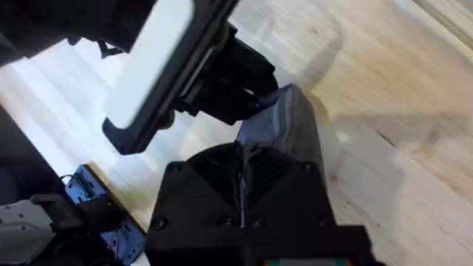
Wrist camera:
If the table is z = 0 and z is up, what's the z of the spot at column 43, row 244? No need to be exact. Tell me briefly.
It's 153 millimetres up.
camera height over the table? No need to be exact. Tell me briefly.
The camera is at 401 millimetres.
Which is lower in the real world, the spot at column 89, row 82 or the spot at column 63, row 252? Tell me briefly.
The spot at column 89, row 82 is lower.
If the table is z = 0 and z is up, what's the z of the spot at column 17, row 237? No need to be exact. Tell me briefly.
It's 183 millimetres up.
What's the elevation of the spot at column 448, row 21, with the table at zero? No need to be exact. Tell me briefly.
Its height is 15 millimetres.
